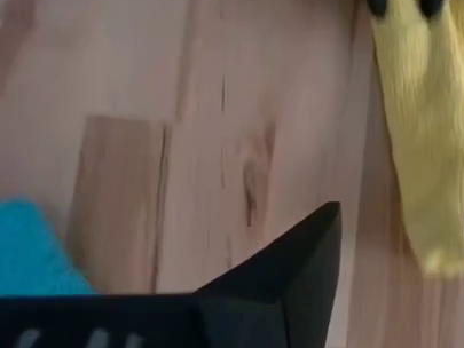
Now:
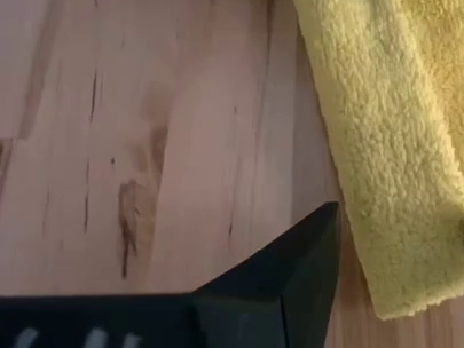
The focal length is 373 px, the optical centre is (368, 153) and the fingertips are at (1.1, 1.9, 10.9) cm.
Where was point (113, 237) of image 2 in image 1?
[241, 200]
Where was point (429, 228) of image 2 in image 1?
[459, 213]
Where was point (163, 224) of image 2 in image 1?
[273, 194]
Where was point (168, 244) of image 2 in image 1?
[277, 207]
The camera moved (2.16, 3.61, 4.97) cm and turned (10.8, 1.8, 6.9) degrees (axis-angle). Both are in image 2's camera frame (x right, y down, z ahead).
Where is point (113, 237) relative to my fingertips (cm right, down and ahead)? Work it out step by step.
Match in image 1: (241, 200)
Lens distortion: small
With the camera's turn undone = (241, 200) rotated by (-10.8, -1.8, -6.9) degrees = (233, 292)
Parallax in x = 233 - 113 = 120 px
Pixels from centre = 233 - 368 = -135 px
Depth = (focal length · move right - pixels from centre · move ahead) / parallax = (373 · 2.16 - (-135) · 4.97) / 120 = (805.68 - (-670.95)) / 120 = 1476.63 / 120 = 12.3 cm
Right of the camera = (x - centre x) · depth / focal length = (113 - 368) · 12.3 / 373 = -8.4 cm
Down from the camera = (y - centre y) · depth / focal length = (237 - 153) · 12.3 / 373 = 2.8 cm
Offset = (right, down, depth) - fingertips = (-8.4, 2.8, 12.3) - (1.1, 1.9, 10.9) = (-9.5, 0.9, 1.4) cm
Between the fingers? no
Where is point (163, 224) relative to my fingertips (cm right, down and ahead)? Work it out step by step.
Match in image 1: (273, 194)
Lens distortion: small
With the camera's turn undone = (273, 194) rotated by (-10.8, -1.8, -6.9) degrees = (266, 281)
Parallax in x = 266 - 163 = 103 px
Pixels from centre = 266 - 368 = -102 px
Depth = (focal length · move right - pixels from centre · move ahead) / parallax = (373 · 2.16 - (-102) · 4.97) / 103 = (805.68 - (-506.94)) / 103 = 1312.62 / 103 = 12.7 cm
Right of the camera = (x - centre x) · depth / focal length = (163 - 368) · 12.7 / 373 = -7.0 cm
Down from the camera = (y - centre y) · depth / focal length = (224 - 153) · 12.7 / 373 = 2.4 cm
Offset = (right, down, depth) - fingertips = (-7.0, 2.4, 12.7) - (1.1, 1.9, 10.9) = (-8.1, 0.5, 1.8) cm
Between the fingers? no
